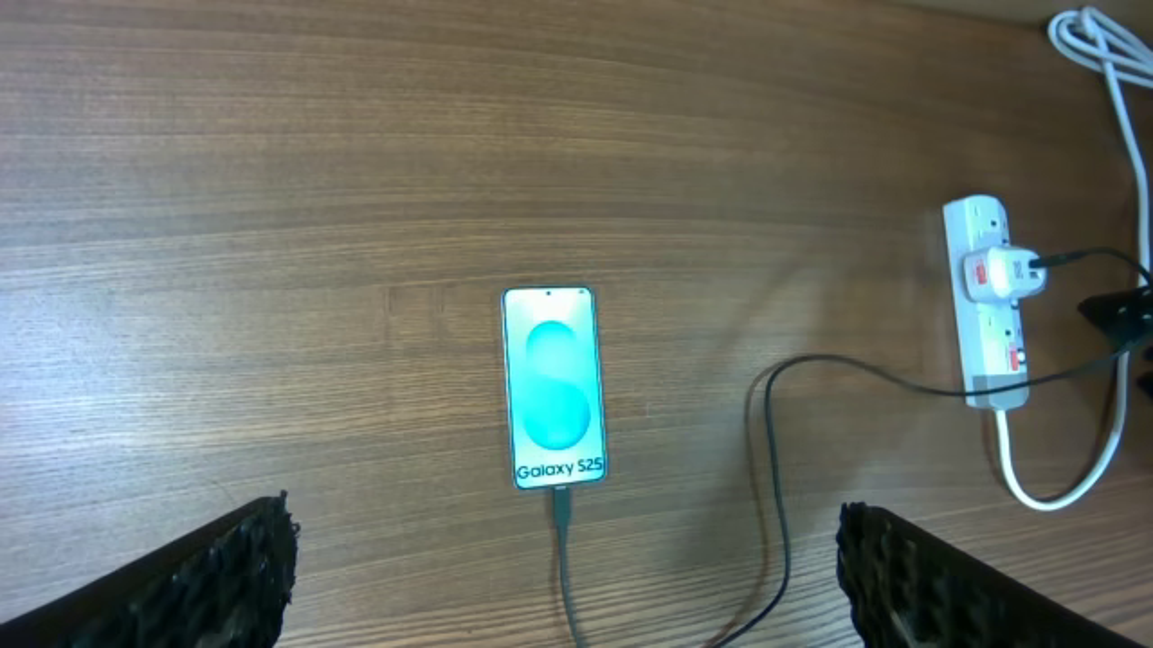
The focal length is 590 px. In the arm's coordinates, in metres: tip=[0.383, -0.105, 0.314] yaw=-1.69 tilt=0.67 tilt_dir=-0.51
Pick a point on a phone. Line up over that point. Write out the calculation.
Phone: pixel (550, 314)
Where the gripper would land: (437, 441)
Error right in the image: about 0.077 m
Error up in the image: about 0.094 m
Image right, in the arm's axes = (cos(yaw), sin(yaw)) = (cos(-1.69), sin(-1.69)) = (-0.119, -0.993)
Image up, in the arm's axes = (-sin(yaw), cos(yaw)) = (0.993, -0.119)
Move = error right * image right + error up * image up = 0.077 * (-0.119, -0.993) + 0.094 * (0.993, -0.119) = (0.084, -0.088) m
New position = tip + move = (0.383, -0.105) + (0.084, -0.088) = (0.467, -0.193) m
Length of the move = sqrt(0.084^2 + (-0.088)^2) = 0.122 m
Lined up to begin with (within 0.02 m)? 0.122 >= 0.02, so no
